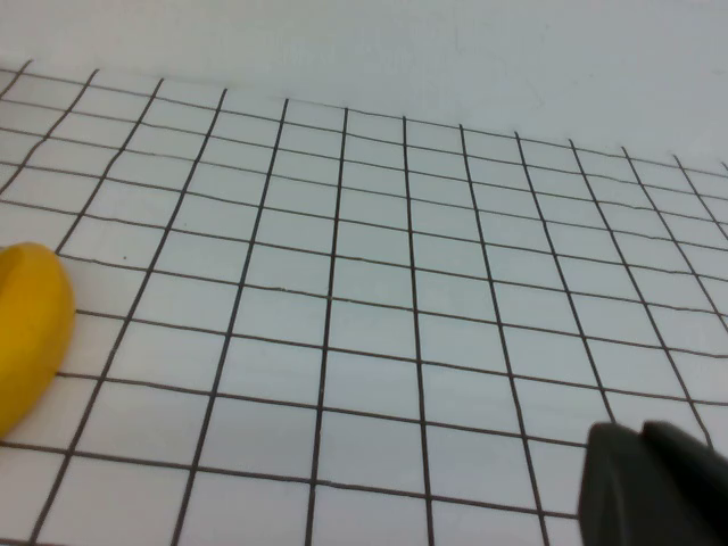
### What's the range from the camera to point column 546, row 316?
41.4 cm

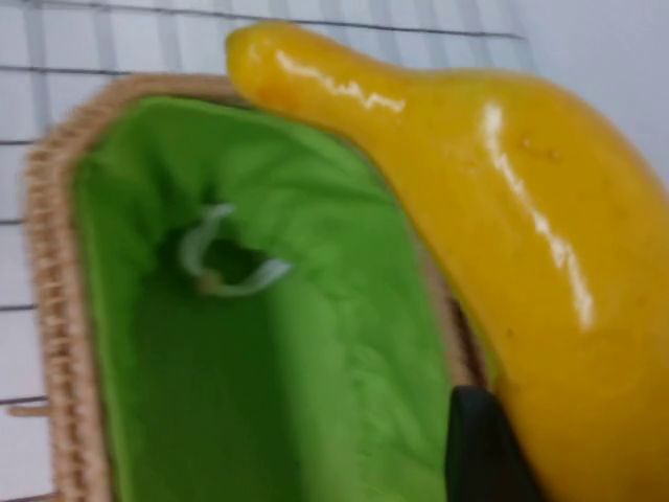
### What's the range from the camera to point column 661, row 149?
46.8 cm

